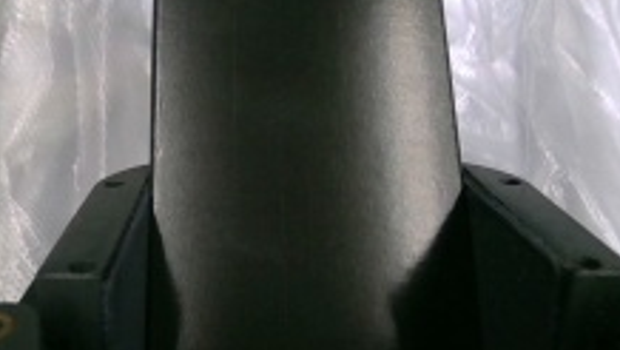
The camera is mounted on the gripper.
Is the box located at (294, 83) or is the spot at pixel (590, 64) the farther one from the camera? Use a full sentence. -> For the box located at (294, 83) versus the spot at pixel (590, 64), the deeper object is the spot at pixel (590, 64).
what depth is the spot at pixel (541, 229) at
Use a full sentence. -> Measured from the camera, the spot at pixel (541, 229) is 7.3 cm away.
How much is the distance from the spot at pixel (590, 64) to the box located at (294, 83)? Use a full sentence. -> The distance separating the spot at pixel (590, 64) and the box located at (294, 83) is roughly 12.2 cm.
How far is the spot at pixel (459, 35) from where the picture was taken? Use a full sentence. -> Seen from the camera, the spot at pixel (459, 35) lies at a depth of 17.7 cm.
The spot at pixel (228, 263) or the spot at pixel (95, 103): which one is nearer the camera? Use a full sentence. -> Between the spot at pixel (228, 263) and the spot at pixel (95, 103), the one that comes first in depth is the spot at pixel (228, 263).
